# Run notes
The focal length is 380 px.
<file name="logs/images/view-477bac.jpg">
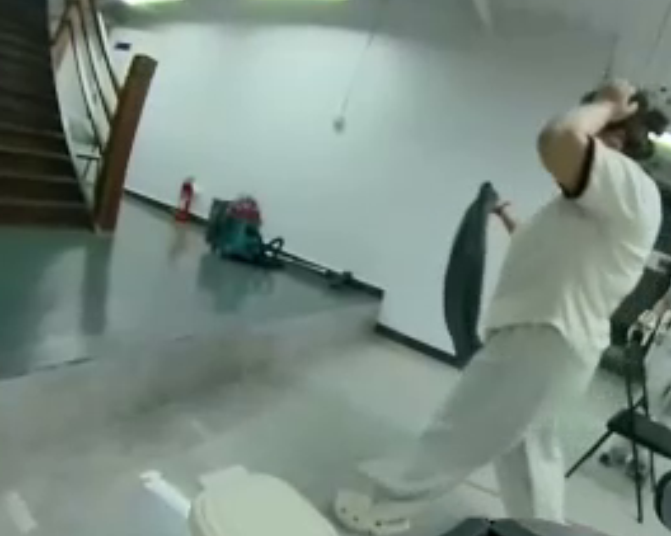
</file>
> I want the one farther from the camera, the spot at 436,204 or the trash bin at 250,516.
the spot at 436,204
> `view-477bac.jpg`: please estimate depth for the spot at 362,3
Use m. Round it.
~3.3 meters
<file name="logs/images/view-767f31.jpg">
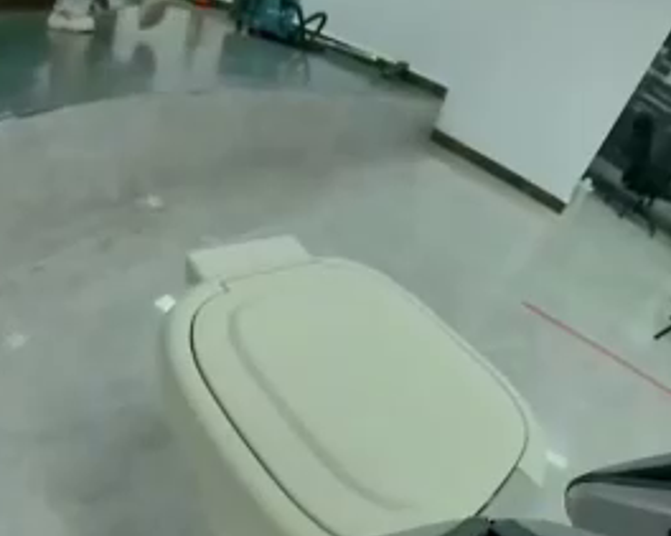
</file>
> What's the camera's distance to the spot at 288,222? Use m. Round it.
~1.2 meters
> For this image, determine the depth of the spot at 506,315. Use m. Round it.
~1.0 meters
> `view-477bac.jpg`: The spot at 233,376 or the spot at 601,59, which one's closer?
the spot at 233,376
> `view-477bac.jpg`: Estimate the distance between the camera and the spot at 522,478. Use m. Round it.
~0.9 meters
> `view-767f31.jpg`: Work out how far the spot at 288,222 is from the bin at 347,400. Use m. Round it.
~1.0 meters
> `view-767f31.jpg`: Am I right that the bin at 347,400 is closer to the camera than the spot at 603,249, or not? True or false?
true
